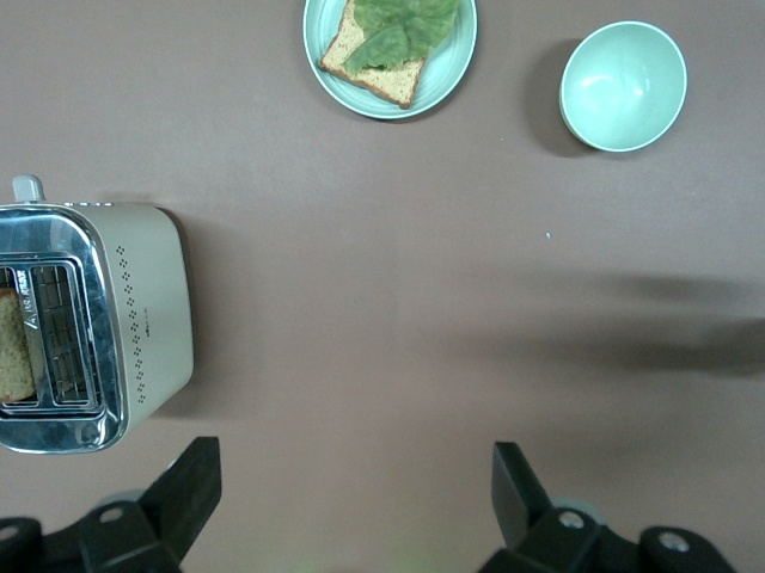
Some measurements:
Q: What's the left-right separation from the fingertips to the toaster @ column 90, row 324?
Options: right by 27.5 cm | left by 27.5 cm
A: left by 27.5 cm
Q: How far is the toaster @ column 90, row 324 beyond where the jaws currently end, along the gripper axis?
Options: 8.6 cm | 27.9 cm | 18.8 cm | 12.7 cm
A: 27.9 cm
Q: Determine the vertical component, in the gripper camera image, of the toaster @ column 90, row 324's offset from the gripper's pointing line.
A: Up by 0.7 cm
